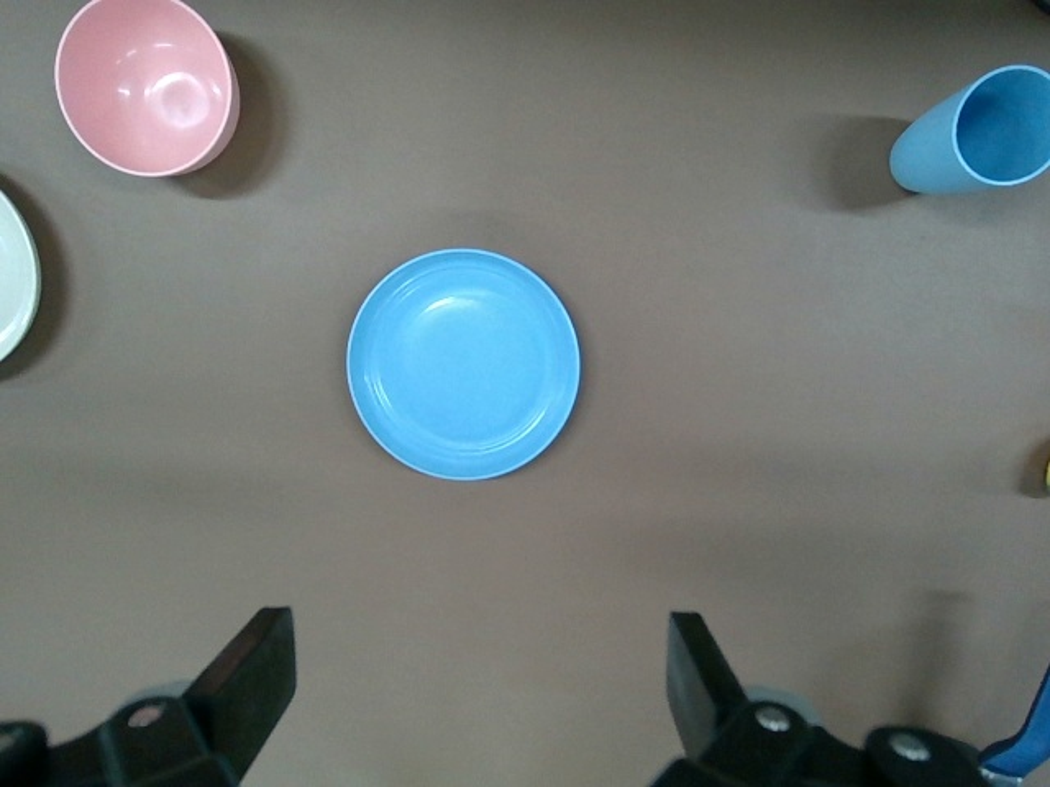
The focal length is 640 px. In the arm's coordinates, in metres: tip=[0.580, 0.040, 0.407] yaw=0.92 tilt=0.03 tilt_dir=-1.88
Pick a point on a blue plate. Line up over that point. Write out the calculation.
Blue plate: at (461, 351)
Where the gripper would land: (524, 407)
Error right in the picture ≈ -0.054 m
Error up in the picture ≈ 0.049 m
Picture right, in the arm's axes = (cos(yaw), sin(yaw)) = (cos(0.92), sin(0.92)) = (0.606, 0.796)
Picture up, in the arm's axes = (-sin(yaw), cos(yaw)) = (-0.796, 0.606)
Move = error right × picture right + error up × picture up = -0.054 × (0.606, 0.796) + 0.049 × (-0.796, 0.606) = (-0.072, -0.013) m
Target = tip + move = (0.580, 0.040) + (-0.072, -0.013) = (0.508, 0.027) m
Length of the move = √((-0.072)² + (-0.013)²) = 0.073 m
Lined up to begin with (within 0.02 m)? 0.073 ≥ 0.02, so no
